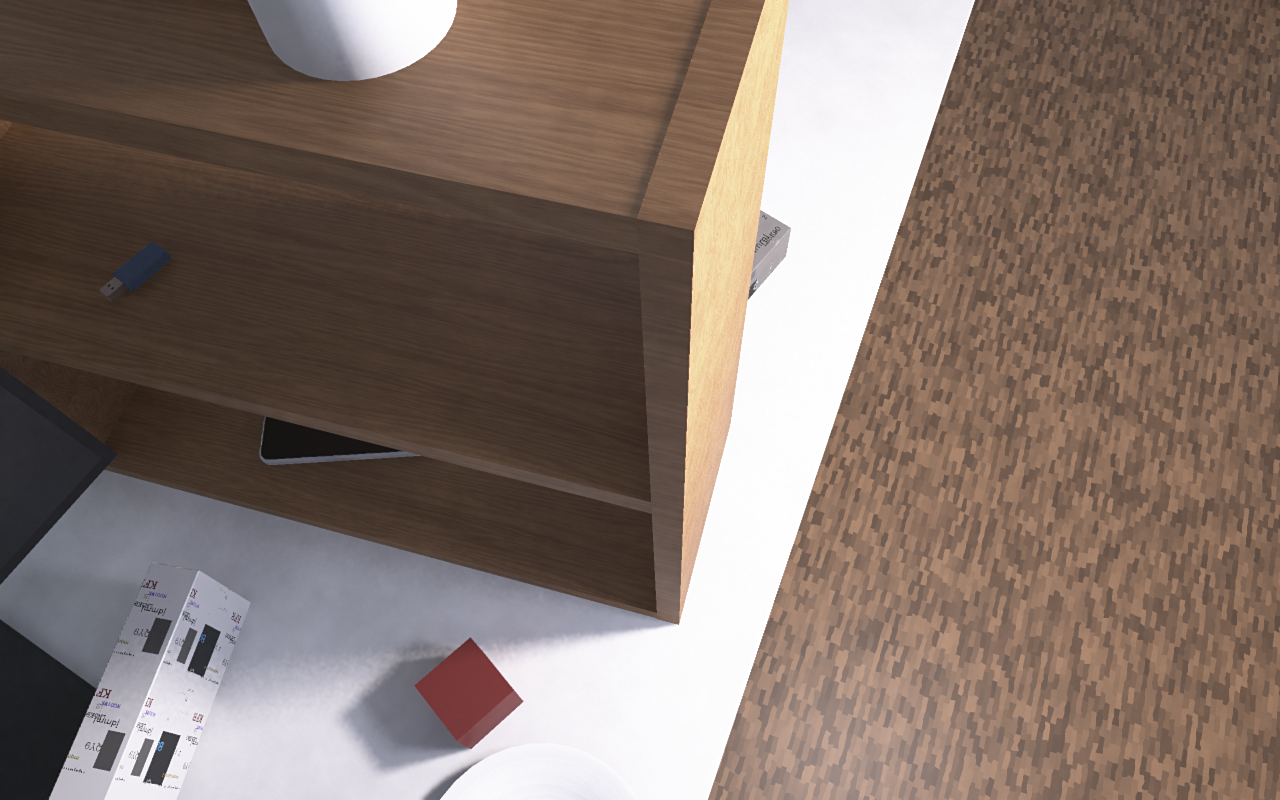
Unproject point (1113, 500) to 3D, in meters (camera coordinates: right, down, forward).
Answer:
(0.817, 0.173, 1.586)

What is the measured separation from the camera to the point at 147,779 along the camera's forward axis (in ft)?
2.048

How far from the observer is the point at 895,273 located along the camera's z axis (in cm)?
181.0

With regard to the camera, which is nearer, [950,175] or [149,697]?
[149,697]

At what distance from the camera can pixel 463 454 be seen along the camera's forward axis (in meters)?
0.501

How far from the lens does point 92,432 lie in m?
0.760

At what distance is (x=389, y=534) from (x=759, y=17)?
0.541 metres

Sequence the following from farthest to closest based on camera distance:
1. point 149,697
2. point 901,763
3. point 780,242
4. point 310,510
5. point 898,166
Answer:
point 901,763 → point 898,166 → point 780,242 → point 310,510 → point 149,697

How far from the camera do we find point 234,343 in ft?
1.762

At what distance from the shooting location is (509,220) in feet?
0.955

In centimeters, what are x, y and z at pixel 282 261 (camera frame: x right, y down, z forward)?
(-21.9, -8.5, 56.3)

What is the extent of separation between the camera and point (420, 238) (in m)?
0.567

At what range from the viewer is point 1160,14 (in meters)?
2.109

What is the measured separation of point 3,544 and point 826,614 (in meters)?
1.183

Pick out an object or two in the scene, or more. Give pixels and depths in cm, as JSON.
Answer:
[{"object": "block", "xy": [468, 694], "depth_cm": 64.3}]

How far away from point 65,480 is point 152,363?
0.183m

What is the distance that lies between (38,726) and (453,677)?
31.9cm

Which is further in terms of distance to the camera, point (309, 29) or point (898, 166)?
point (898, 166)
